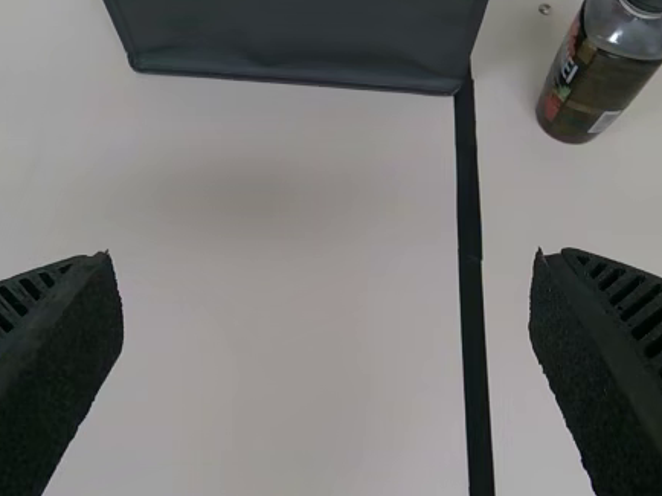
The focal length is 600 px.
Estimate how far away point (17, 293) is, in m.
0.10
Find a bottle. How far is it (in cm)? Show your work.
Location: (620, 35)
Endpoints: (571, 26), (656, 68)
Apparent size = √((656 - 571)² + (68 - 26)²) = 95 px
Physical size ≈ 6.9 cm
Depth = focal length · physical size / apparent size = 600 · 6.9 / 95 = 43.6 cm
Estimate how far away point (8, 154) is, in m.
0.49
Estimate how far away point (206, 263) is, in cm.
45.8
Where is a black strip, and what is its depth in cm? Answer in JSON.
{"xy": [467, 170], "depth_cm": 50.9}
